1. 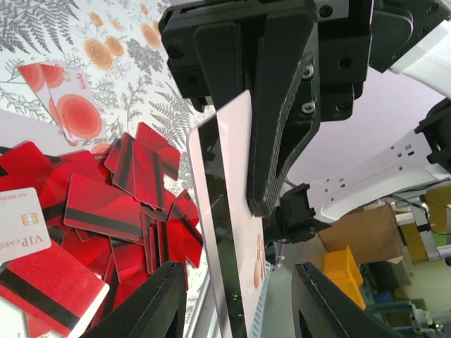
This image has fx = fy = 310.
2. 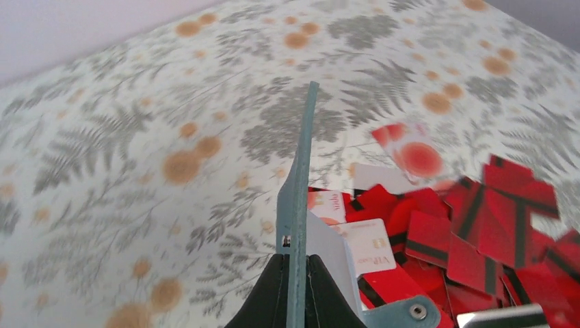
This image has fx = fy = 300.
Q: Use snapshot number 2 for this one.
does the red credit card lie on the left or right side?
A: right
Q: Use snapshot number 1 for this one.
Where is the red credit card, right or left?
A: left
